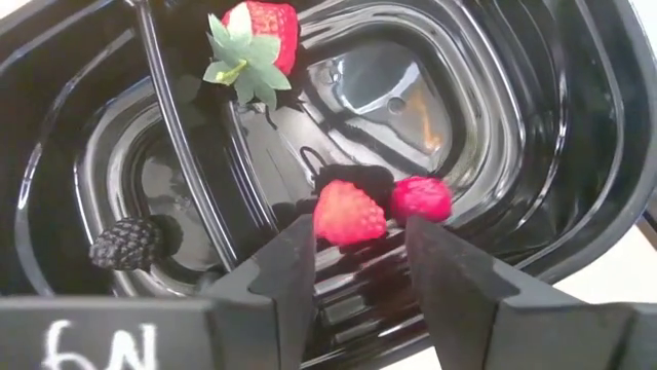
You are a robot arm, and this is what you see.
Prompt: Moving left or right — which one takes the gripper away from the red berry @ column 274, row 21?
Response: Right.

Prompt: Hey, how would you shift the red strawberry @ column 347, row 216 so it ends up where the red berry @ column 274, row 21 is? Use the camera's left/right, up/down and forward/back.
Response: Left 27 millimeters, up 73 millimeters, forward 8 millimeters.

